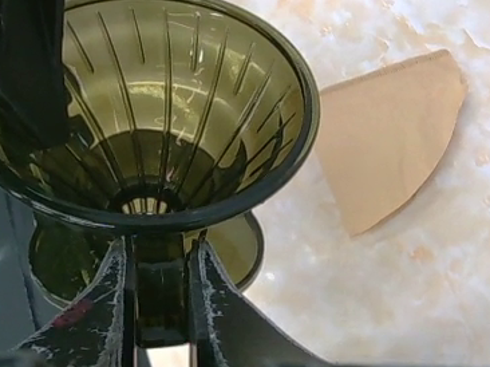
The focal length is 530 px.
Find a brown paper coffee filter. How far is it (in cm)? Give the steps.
Location: (387, 119)
Endpoints: (323, 167), (455, 119)
Apparent size = √((455 - 323)² + (167 - 119)²) = 140 px
Real size ≈ 9.2 cm
Depth = focal length · real size / apparent size = 530 · 9.2 / 140 = 34.8 cm
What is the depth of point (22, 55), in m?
0.155
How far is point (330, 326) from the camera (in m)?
0.360
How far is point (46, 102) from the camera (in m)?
0.163
